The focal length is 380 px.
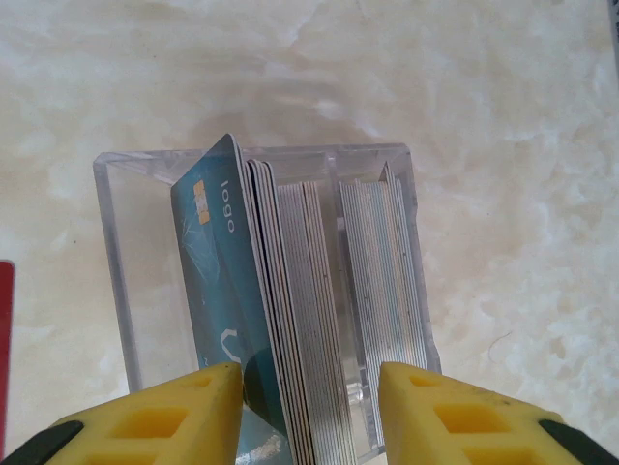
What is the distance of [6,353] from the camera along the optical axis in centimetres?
13.8

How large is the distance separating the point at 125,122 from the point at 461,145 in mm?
163

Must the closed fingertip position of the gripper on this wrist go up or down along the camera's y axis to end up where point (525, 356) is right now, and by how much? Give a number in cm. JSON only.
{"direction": "down", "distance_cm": 3.1}

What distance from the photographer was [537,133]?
8.59 inches

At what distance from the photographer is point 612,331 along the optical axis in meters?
0.230

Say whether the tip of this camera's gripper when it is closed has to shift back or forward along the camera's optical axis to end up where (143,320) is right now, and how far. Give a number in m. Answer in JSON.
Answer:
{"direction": "forward", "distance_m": 0.059}

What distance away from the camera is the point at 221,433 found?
0.074 metres

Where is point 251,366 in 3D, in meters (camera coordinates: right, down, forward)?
(-0.015, 0.033, 0.097)

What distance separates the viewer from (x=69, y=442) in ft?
0.192

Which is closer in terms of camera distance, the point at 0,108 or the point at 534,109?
the point at 0,108

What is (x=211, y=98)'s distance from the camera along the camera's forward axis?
0.536ft

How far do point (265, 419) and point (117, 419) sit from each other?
0.131 feet

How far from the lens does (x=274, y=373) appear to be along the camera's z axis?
0.089 metres

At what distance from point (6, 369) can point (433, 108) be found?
218mm

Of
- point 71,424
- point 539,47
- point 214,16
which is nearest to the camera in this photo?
point 71,424

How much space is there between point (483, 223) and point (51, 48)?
21.2 centimetres

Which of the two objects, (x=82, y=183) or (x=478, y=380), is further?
(x=478, y=380)

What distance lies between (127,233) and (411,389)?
125 millimetres

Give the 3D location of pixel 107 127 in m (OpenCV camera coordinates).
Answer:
(-0.081, -0.044, 0.151)

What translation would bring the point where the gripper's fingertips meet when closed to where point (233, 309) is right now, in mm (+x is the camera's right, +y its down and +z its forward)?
(-21, -16, 10)

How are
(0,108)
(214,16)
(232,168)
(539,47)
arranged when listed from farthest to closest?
(539,47), (214,16), (0,108), (232,168)

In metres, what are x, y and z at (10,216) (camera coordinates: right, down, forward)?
(-0.111, -0.007, 0.140)

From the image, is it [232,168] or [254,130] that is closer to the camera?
[232,168]

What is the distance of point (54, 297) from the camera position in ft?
0.469

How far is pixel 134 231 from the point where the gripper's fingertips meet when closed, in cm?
9.9

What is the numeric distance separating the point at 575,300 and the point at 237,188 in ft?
0.738

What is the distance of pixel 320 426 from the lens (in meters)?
0.100
